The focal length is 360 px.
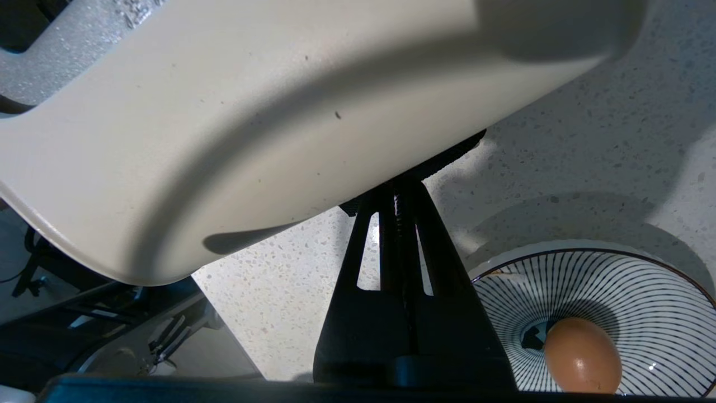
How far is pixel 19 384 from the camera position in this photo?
42.4cm

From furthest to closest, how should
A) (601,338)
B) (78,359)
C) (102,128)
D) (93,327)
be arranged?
1. (93,327)
2. (78,359)
3. (601,338)
4. (102,128)

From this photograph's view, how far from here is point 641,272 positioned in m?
0.22

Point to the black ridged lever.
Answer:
(441, 159)

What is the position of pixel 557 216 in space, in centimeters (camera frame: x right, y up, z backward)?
(12.6, -0.9, -23.2)

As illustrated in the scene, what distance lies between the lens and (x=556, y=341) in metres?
0.24

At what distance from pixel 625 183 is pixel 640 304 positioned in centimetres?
8.3

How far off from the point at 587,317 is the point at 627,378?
0.06 m

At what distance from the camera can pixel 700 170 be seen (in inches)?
8.17

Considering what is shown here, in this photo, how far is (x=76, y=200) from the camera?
0.223 ft

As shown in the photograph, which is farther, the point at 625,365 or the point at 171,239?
the point at 625,365

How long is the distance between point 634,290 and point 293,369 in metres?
0.28

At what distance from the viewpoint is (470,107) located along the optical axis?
0.189 ft

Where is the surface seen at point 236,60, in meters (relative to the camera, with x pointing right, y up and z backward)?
(-0.018, 0.021, -0.053)

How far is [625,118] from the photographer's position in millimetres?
202

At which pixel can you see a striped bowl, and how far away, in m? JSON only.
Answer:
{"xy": [615, 280], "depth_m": 0.228}

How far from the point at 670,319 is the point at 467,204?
0.493ft

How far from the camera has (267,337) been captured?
1.051ft

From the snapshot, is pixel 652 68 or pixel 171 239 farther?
pixel 652 68
